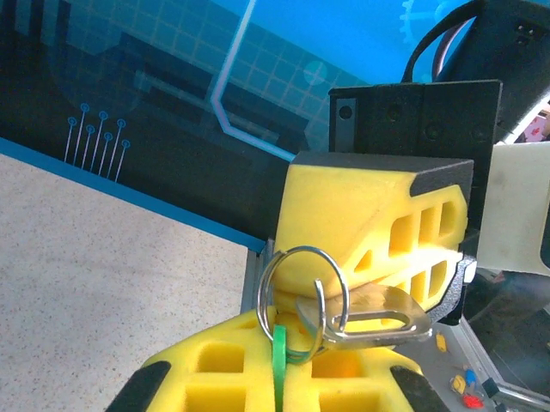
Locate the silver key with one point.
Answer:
(382, 310)

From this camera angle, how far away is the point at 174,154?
699mm

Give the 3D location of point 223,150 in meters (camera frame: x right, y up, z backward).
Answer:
(-0.107, 0.114, -0.693)

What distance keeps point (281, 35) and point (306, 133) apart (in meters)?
0.185

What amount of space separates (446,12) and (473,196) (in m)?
0.601

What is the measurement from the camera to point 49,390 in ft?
1.189

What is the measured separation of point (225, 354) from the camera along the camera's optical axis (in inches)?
2.78

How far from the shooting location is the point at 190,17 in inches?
22.65

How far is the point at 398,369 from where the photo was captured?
0.200ft

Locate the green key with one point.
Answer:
(278, 365)

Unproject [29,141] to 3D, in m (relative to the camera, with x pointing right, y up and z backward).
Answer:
(-0.511, 0.134, -0.689)

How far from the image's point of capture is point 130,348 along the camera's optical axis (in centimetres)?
43.9

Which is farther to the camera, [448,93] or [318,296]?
[448,93]

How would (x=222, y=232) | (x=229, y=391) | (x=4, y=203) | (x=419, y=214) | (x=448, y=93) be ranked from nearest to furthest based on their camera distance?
(x=229, y=391) < (x=419, y=214) < (x=448, y=93) < (x=4, y=203) < (x=222, y=232)

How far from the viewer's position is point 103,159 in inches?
27.82

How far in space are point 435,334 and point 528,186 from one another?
2.565ft

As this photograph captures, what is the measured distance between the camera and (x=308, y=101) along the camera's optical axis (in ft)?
2.113

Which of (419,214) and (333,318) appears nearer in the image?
(333,318)

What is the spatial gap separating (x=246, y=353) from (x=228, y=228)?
71.3cm
